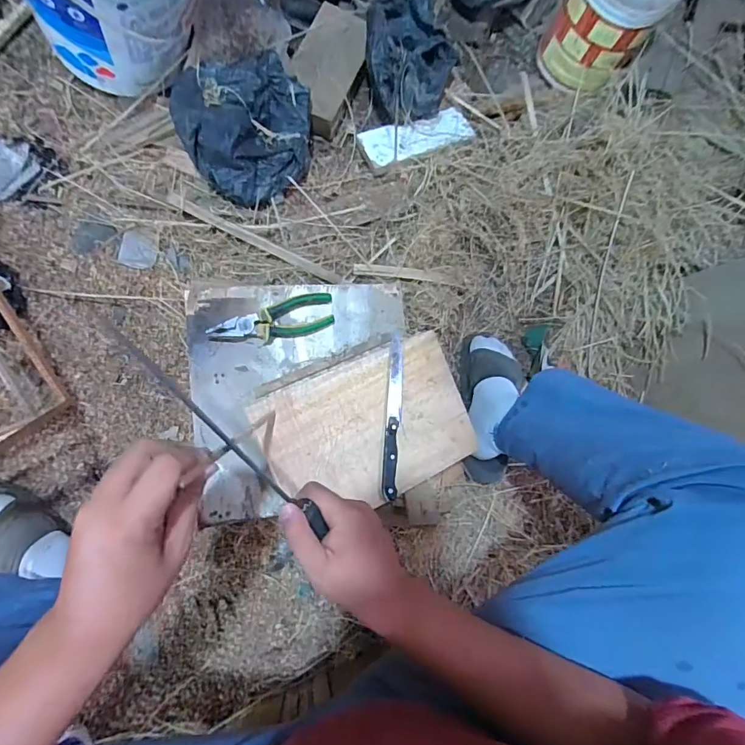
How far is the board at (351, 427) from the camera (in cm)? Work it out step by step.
Edge pixels: (269, 468), (460, 393)
True size across the view ≈ 28.0 cm
Size in the image = sqrt((460 - 269)^2 + (468 - 393)^2) = 205 px
Focal length ≈ 440 px
Distance from the camera = focal length * true size / size in the image = 440 * 28.0 / 205 = 60.1 cm
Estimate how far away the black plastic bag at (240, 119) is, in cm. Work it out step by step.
Edge pixels: (256, 54), (256, 208)
True size across the view ≈ 27.4 cm
Size in the image = 208 - 54 = 154 px
Distance from the camera = focal length * true size / size in the image = 440 * 27.4 / 154 = 78.3 cm
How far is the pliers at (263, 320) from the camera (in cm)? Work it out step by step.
Edge pixels: (205, 334), (332, 304)
True size across the view ≈ 17.7 cm
Size in the image = sqrt((332 - 205)^2 + (334 - 304)^2) = 130 px
Distance from the camera = focal length * true size / size in the image = 440 * 17.7 / 130 = 59.9 cm
